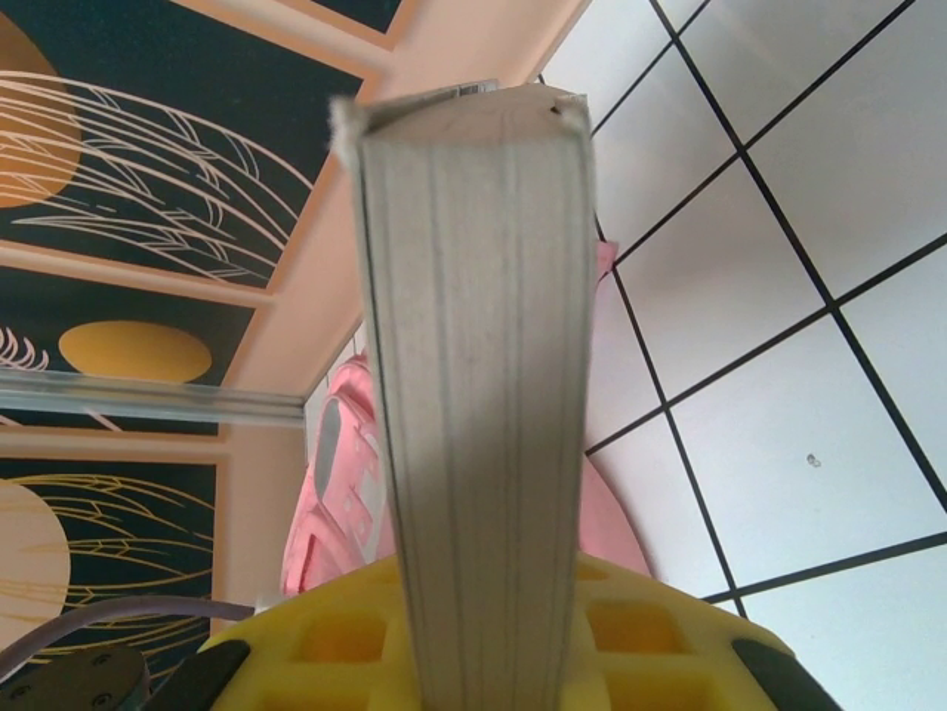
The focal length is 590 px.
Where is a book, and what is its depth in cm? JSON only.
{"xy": [471, 174], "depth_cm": 4.2}
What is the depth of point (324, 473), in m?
0.558
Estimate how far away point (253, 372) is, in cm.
85.6
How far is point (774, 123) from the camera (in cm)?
29.1
